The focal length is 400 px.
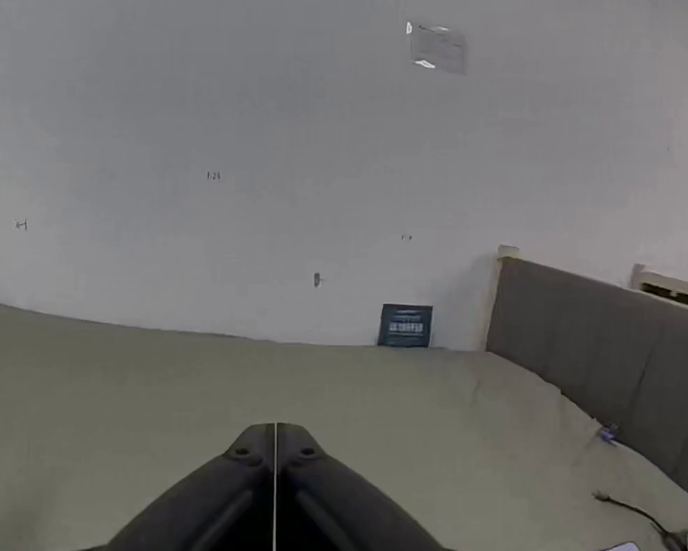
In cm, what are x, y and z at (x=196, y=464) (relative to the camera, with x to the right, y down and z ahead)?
(-20.9, 28.6, 51.8)

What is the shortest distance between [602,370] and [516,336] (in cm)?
36.2

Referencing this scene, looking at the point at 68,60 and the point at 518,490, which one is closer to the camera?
the point at 518,490

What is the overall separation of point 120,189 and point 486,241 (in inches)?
46.35

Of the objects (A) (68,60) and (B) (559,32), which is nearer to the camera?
(A) (68,60)

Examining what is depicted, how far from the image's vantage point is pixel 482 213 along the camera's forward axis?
1.267 meters

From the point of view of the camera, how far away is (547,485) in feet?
1.785

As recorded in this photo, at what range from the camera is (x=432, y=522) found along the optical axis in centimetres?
47.3

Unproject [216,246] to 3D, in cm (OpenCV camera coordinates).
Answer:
(-37.2, -8.5, 111.2)

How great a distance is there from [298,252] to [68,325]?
2.330 feet

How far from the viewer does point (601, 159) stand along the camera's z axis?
4.419ft

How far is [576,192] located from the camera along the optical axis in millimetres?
1340

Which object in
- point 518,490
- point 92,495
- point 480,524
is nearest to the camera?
point 92,495

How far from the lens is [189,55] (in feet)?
3.263

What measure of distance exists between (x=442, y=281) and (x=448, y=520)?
0.876 meters

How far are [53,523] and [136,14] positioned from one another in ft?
4.293

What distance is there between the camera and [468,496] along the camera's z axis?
530 millimetres

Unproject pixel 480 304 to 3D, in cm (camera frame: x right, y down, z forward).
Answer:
(46.8, 10.2, 131.6)

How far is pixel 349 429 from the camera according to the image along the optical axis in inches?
27.36

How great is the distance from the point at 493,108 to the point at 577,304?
0.720 metres

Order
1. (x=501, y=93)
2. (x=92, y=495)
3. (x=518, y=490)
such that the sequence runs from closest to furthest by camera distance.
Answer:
(x=92, y=495)
(x=518, y=490)
(x=501, y=93)

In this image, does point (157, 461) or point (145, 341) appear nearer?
point (157, 461)

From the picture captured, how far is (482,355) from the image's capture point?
1.148 metres
